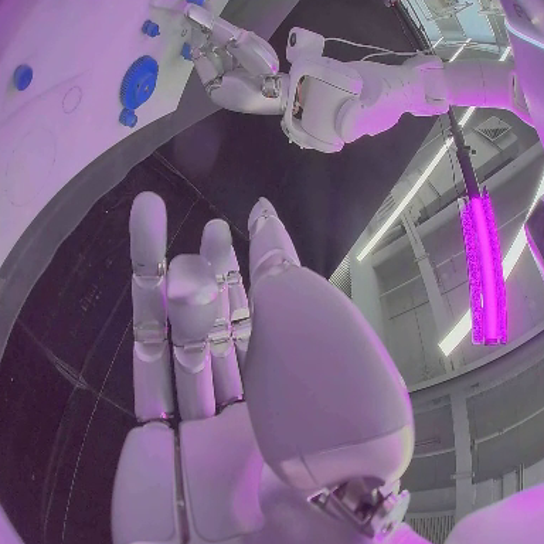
Pixel (401,319) lies at roughly 2.40 meters from the camera.
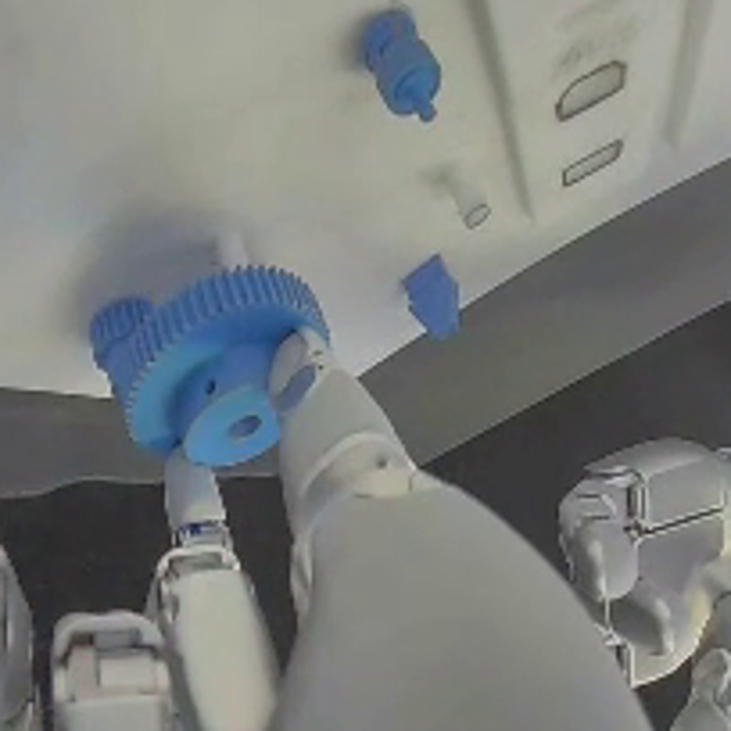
Pixel (105,55) lies at roughly 0.08 meters from the camera.
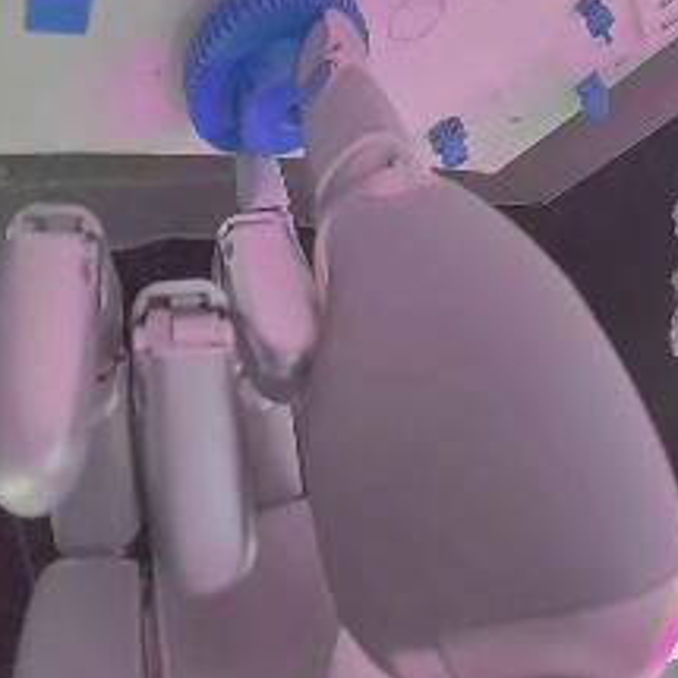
Pixel (528,111) lies at roughly 0.26 meters from the camera.
